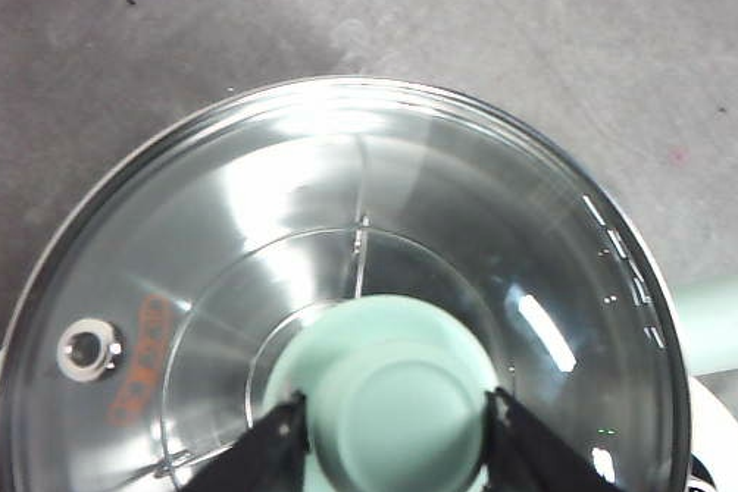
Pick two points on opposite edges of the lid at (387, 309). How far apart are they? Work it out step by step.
Physical span ≈ 15.1 cm
Edges: (8, 348), (660, 282)
Span in the image = √((660 − 8)² + (348 − 282)²) = 655 px
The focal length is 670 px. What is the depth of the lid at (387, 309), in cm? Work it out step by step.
Distance from the camera = focal length × physical span / span in the image = 670 × 15.1 / 655 = 15.4 cm
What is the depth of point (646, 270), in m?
0.17
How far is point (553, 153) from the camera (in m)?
0.17
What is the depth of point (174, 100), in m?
0.30
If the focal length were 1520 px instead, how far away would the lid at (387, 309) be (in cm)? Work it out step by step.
Distance from the camera = focal length × physical span / span in the image = 1520 × 15.1 / 655 = 35.0 cm
